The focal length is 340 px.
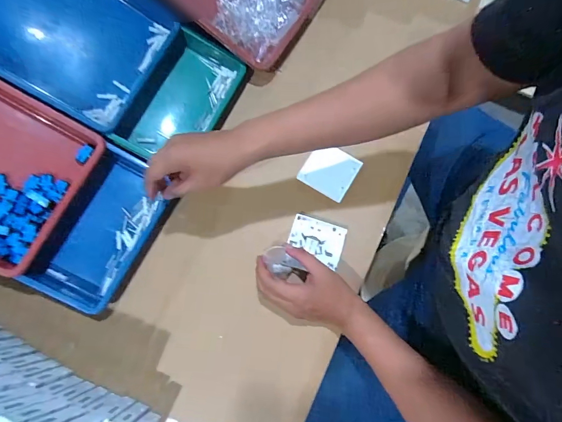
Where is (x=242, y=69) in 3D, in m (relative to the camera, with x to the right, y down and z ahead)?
(-0.069, -0.252, 0.599)

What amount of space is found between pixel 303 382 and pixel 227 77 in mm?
552

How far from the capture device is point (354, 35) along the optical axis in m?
0.644

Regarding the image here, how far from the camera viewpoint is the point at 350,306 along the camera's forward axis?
18.55 inches

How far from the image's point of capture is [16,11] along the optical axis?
1.655ft

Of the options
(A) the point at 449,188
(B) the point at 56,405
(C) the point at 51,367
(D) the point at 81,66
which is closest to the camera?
(B) the point at 56,405

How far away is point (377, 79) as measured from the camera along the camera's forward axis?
388mm

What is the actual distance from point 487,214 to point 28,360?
0.616m

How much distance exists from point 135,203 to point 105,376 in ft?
0.868

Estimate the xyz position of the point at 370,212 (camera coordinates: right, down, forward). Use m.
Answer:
(0.154, 0.002, 0.578)

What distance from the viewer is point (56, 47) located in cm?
53.7

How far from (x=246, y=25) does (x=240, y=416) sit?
0.668 metres

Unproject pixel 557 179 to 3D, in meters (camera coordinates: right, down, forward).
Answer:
(0.191, -0.022, 0.232)

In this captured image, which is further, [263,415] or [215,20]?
[215,20]

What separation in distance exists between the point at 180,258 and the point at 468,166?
0.539m

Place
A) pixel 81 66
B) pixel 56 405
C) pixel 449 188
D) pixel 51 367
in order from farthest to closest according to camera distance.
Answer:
pixel 449 188
pixel 81 66
pixel 51 367
pixel 56 405

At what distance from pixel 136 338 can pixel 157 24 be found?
0.528 meters

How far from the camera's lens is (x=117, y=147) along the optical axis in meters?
0.533

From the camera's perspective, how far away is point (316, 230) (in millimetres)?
556

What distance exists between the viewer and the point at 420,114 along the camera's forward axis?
0.399 m

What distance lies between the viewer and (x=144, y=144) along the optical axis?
0.570 m

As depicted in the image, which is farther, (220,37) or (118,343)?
(220,37)

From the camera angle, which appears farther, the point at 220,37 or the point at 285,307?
the point at 220,37
